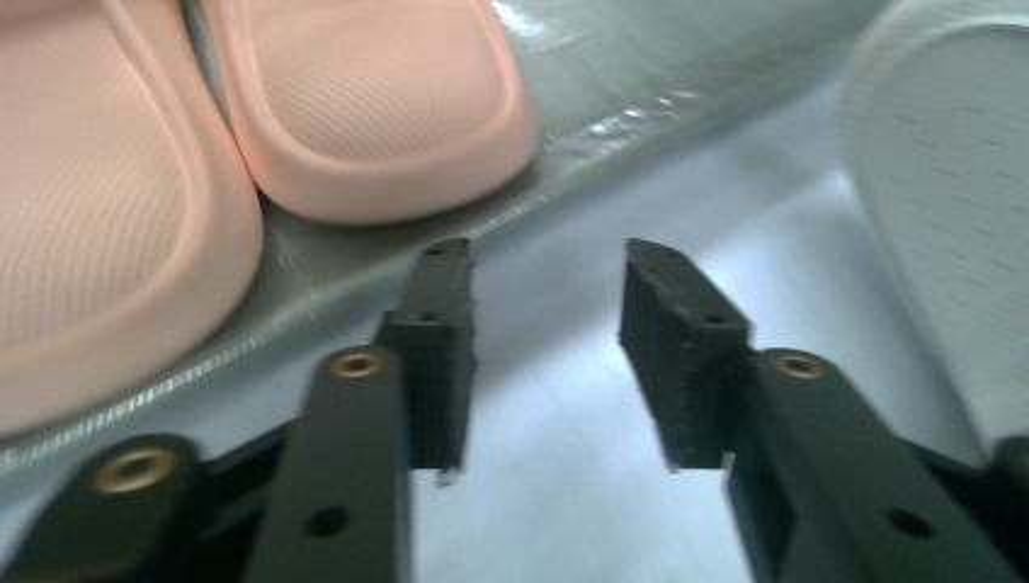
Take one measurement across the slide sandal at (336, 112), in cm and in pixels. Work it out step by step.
Real size: about 8.6 cm
Opposite edges: (229, 112), (535, 112)
Size in pixels = 535 - 229 = 306 px
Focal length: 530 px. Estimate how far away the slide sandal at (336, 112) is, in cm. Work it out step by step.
Depth = focal length * real size / size in pixels = 530 * 8.6 / 306 = 14.9 cm
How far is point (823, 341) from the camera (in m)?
0.152
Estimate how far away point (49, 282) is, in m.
0.106
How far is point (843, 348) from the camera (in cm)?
15.2
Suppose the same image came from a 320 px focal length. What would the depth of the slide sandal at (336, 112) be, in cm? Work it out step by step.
Depth = focal length * real size / size in pixels = 320 * 8.6 / 306 = 9.0 cm
